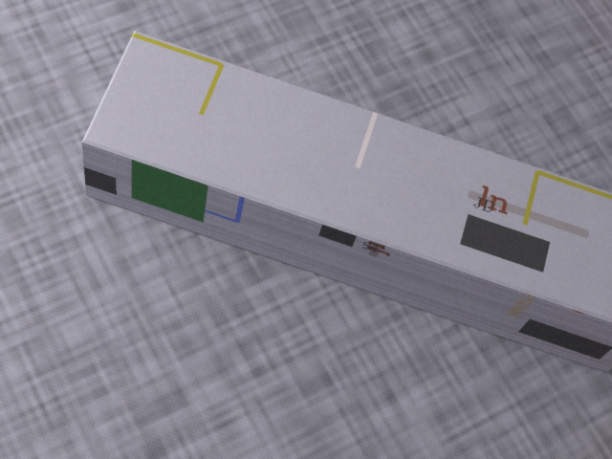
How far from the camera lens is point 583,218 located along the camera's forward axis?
0.357m

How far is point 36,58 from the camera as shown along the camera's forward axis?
398 millimetres

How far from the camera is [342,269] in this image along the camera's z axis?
367mm

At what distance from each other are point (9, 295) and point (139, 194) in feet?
0.173

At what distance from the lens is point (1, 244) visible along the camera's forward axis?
0.366 metres

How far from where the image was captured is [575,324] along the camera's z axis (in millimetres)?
352

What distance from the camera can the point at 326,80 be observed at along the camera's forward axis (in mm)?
411

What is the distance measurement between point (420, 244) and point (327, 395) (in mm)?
58

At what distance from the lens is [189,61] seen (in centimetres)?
36.2

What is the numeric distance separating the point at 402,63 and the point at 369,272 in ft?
0.313

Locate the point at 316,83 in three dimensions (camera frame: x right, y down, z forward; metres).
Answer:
(0.004, -0.053, 0.410)

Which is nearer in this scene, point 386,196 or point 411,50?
point 386,196

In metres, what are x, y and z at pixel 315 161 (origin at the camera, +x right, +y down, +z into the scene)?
(0.003, -0.022, 0.352)

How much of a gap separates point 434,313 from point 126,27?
153 mm

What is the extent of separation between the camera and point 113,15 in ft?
1.345

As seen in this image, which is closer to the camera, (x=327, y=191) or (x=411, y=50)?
(x=327, y=191)

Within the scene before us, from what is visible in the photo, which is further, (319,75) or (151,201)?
(319,75)

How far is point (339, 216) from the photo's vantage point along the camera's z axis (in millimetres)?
345

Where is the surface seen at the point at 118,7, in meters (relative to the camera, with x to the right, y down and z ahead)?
(-0.069, -0.082, 0.412)

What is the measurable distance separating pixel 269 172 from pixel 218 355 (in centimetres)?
6.2

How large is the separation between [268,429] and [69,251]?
8.8cm
